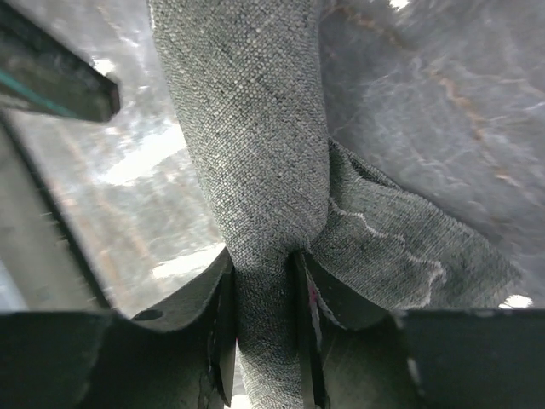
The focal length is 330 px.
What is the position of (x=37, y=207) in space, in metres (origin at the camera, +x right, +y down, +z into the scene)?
(-0.177, 0.002, 0.251)

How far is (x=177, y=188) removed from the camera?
0.179 m

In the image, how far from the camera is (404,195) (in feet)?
0.407

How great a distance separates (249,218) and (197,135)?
32mm

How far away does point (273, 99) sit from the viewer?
99mm

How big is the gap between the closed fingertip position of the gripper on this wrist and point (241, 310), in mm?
35

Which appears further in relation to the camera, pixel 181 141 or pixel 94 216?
pixel 94 216

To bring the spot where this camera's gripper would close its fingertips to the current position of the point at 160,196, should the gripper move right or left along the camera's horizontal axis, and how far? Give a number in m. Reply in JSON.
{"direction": "left", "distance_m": 0.060}

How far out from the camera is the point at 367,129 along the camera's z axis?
12.5 centimetres

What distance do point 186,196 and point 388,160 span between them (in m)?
0.104

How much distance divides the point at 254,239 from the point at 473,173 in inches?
3.09

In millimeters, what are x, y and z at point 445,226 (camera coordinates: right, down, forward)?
(64, 8, 120)

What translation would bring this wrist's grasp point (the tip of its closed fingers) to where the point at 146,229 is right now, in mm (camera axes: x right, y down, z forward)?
(-74, -6, 53)

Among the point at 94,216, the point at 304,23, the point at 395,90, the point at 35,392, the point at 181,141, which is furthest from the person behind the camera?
the point at 94,216

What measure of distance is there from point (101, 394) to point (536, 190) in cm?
12.9

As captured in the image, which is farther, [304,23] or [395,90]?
[395,90]

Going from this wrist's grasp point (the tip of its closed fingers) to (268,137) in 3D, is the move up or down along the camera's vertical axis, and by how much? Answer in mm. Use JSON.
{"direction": "up", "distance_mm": 41}

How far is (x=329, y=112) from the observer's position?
12.9cm

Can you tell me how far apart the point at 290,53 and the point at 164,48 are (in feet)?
0.126

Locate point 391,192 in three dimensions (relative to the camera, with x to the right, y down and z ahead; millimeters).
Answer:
(45, -5, 126)

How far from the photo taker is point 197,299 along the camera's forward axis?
0.086 meters

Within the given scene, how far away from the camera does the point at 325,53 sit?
0.123m

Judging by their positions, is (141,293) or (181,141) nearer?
(181,141)

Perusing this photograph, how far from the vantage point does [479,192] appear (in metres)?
0.114

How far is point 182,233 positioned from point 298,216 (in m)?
0.097

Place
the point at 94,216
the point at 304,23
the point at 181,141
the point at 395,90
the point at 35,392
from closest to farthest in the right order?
the point at 35,392 < the point at 304,23 < the point at 395,90 < the point at 181,141 < the point at 94,216

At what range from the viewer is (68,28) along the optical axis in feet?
0.588
